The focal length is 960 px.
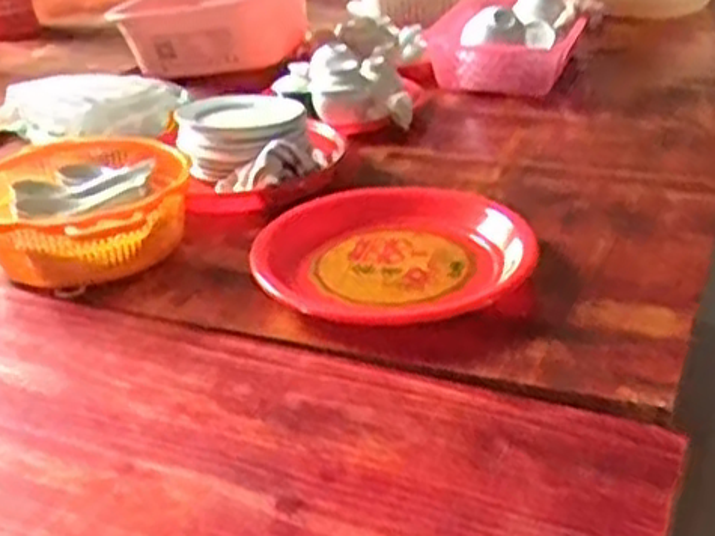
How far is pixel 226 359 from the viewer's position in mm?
800

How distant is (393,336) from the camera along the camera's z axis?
804mm

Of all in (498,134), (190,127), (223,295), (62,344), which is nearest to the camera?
(62,344)

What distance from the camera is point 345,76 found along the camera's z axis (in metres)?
1.23

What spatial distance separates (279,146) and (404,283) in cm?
24.9

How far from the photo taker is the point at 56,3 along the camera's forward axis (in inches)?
85.01

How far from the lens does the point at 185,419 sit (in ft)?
2.38

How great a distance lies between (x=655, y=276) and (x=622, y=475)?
0.32 meters

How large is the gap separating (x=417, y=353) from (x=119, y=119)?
57.3cm

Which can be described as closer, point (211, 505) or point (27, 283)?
point (211, 505)

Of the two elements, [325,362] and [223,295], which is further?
[223,295]

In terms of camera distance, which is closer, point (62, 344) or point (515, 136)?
point (62, 344)

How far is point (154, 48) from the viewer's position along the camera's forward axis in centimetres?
144.1

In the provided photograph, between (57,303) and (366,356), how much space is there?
0.29 metres

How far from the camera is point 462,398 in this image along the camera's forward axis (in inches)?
28.30

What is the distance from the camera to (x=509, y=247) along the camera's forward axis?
890 millimetres

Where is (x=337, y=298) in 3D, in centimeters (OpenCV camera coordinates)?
(-1.7, 2.7, 84.7)

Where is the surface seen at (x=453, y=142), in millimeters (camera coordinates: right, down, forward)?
(129, -168, 1283)

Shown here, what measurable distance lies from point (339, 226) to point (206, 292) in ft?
0.47

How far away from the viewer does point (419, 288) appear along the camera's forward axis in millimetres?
861

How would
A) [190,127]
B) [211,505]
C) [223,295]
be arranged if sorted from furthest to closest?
[190,127], [223,295], [211,505]

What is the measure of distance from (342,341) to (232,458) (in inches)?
6.44

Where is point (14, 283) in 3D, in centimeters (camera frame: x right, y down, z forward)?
(-32.5, 1.5, 92.7)
